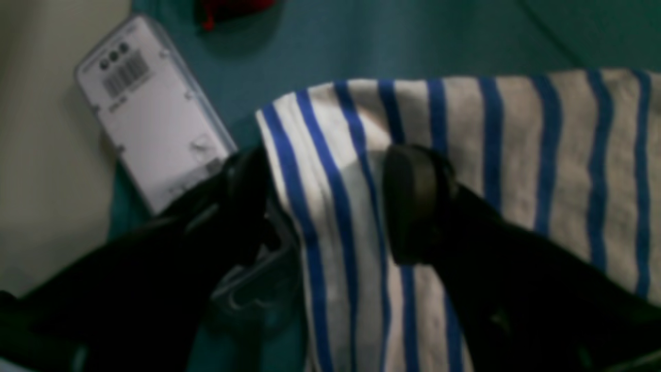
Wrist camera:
Find a barcode label and give the pixel. Return JSON.
=> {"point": [126, 74]}
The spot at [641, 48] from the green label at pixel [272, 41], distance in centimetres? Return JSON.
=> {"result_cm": null}
What's the range from the camera to the spot at [208, 168] in centimetres? Return JSON.
=> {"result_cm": 12.4}
